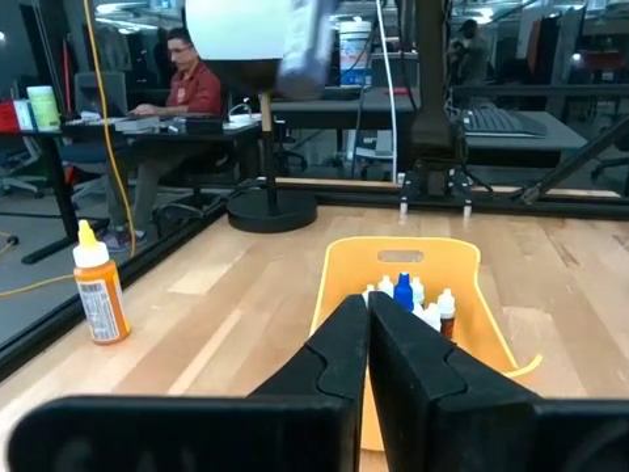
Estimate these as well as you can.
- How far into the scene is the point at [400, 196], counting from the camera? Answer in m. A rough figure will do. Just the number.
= 0.76
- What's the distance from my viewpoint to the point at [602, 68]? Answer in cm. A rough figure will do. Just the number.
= 320
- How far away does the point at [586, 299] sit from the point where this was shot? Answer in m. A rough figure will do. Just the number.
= 0.46
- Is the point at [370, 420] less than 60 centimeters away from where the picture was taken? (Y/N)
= Y.
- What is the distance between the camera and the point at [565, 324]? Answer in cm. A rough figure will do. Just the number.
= 41
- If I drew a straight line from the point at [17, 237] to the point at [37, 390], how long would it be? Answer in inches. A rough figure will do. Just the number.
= 115
